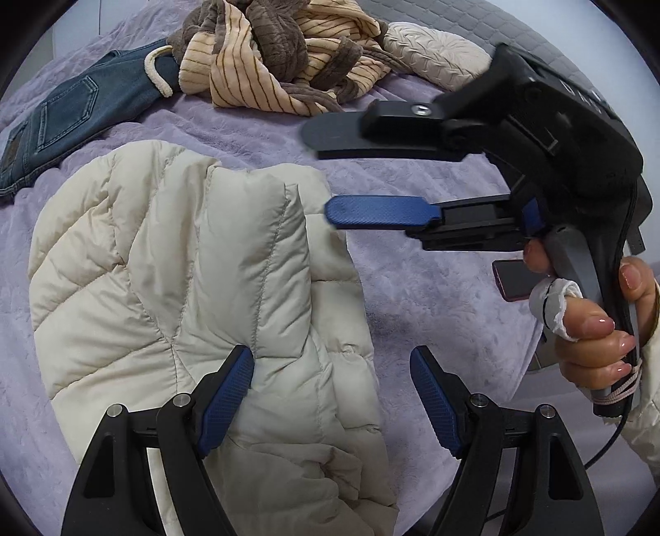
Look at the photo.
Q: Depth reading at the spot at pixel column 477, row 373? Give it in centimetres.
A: 28.8
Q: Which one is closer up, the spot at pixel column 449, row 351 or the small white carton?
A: Not in the image
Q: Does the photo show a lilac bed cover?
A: Yes
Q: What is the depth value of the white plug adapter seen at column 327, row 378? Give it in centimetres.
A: Not found
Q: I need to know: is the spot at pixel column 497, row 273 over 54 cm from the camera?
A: No
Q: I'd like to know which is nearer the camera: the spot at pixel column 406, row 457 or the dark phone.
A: spot at pixel column 406, row 457
